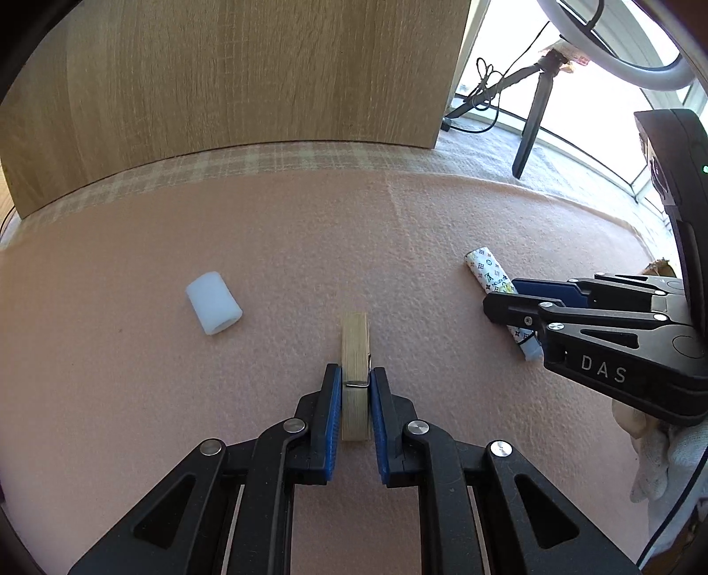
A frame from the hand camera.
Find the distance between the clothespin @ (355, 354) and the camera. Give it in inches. 4.8 inches.
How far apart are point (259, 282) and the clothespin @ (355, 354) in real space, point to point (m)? 0.068 meters.
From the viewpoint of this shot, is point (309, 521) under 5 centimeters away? No.
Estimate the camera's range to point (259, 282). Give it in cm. 14.5 centimeters.
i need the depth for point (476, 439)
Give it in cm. 12.2 centimeters.
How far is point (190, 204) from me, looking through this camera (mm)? 165 millimeters.
